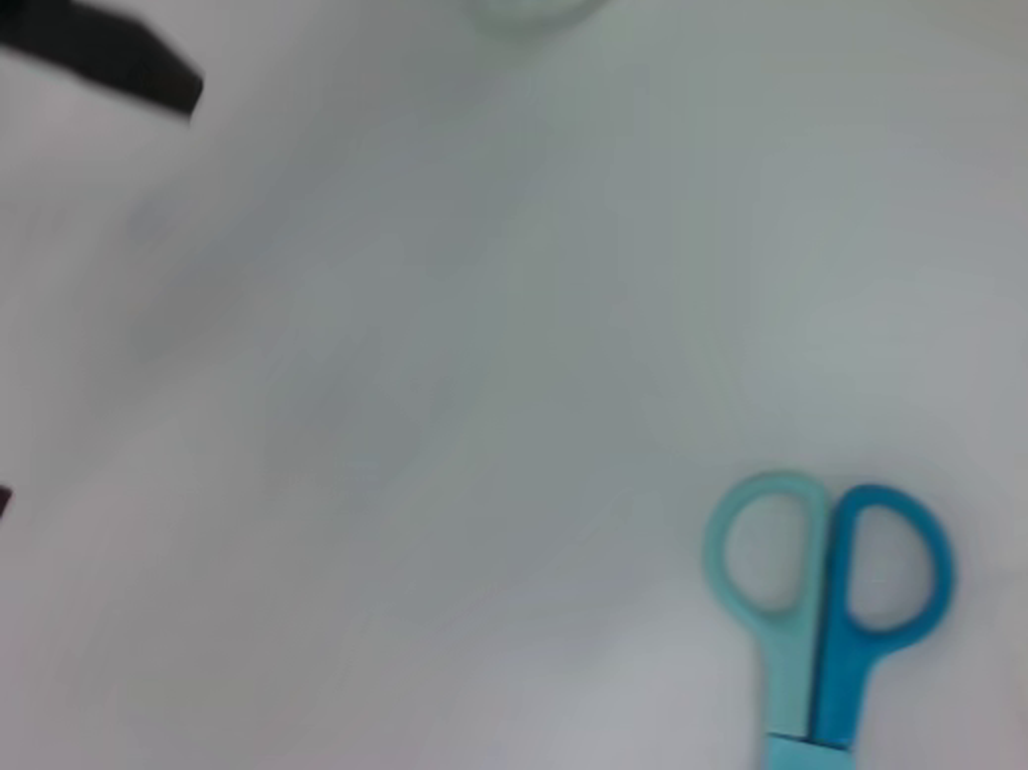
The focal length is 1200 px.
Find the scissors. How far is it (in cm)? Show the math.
Pixel: (821, 652)
Edges: (737, 620), (939, 620)
Apparent span = 939 - 737 = 202 px
Real span ~ 4.2 cm
Distance from the camera = focal length * real span / apparent span = 1200 * 4.2 / 202 = 25.0 cm
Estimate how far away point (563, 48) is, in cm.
30.7
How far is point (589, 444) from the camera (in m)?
0.277
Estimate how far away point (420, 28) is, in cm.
31.5
